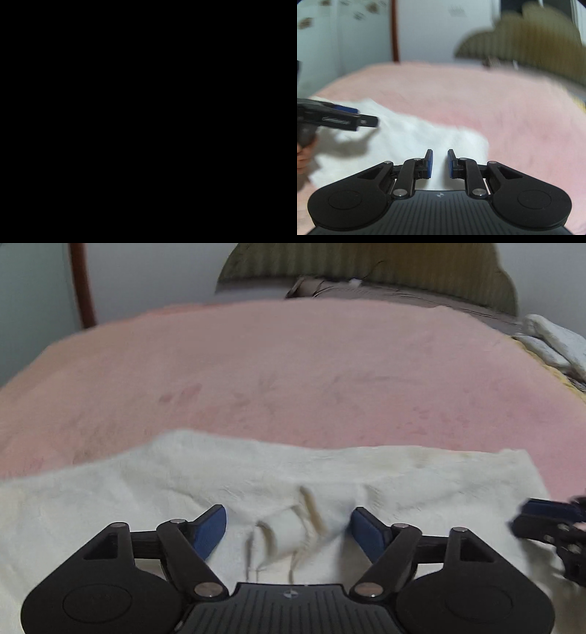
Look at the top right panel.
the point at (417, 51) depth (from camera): 148 cm
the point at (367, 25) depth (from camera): 95 cm
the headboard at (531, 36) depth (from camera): 93 cm
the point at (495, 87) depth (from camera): 35 cm
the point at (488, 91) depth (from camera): 32 cm
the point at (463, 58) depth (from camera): 136 cm
